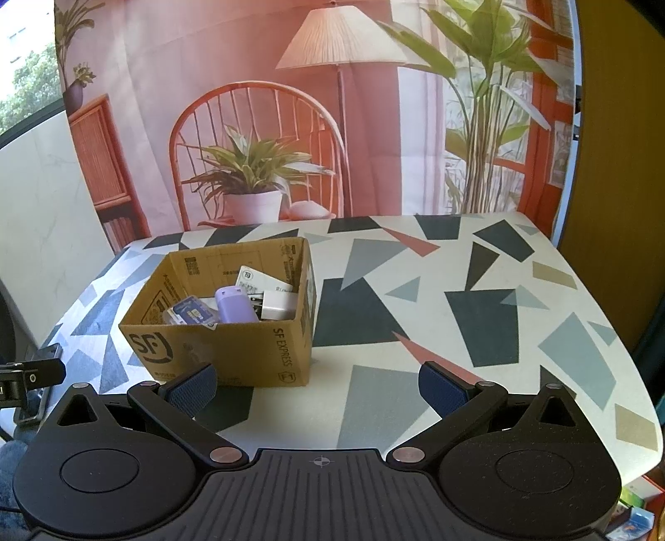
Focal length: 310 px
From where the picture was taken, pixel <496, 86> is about 0.44 m away.
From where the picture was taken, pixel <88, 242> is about 1.13 m away.
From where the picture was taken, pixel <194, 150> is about 0.63 m away.
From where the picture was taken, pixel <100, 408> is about 0.06 m away.
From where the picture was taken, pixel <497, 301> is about 0.41 m away.
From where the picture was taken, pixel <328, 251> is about 0.58 m away.
